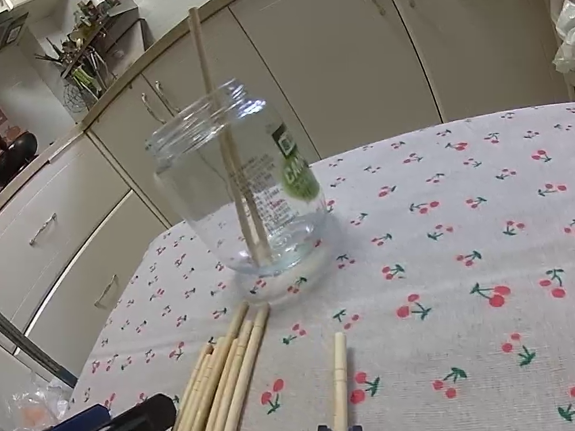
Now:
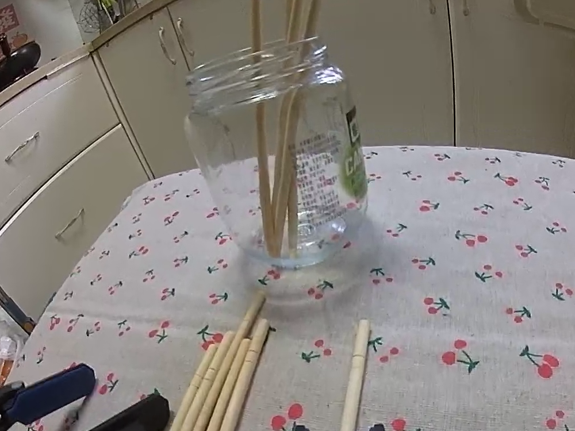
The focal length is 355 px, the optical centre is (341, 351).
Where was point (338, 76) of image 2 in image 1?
[259, 106]
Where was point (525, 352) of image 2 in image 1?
[476, 289]
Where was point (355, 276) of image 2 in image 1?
[324, 266]
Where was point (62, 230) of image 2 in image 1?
[100, 297]
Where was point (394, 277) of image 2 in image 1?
[356, 258]
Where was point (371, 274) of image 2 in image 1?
[337, 261]
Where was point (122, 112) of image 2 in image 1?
[130, 178]
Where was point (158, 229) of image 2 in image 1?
[171, 271]
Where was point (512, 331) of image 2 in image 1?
[463, 275]
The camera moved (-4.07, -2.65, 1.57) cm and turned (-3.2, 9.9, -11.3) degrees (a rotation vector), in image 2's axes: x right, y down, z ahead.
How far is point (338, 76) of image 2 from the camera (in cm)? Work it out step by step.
Same point in image 1: (259, 106)
Lens distortion: too large to triangulate
Estimated depth ≈ 12.3 cm
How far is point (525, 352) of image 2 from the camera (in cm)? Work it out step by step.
Same point in image 1: (476, 289)
Lens distortion: too large to triangulate
Estimated depth ≈ 13.9 cm
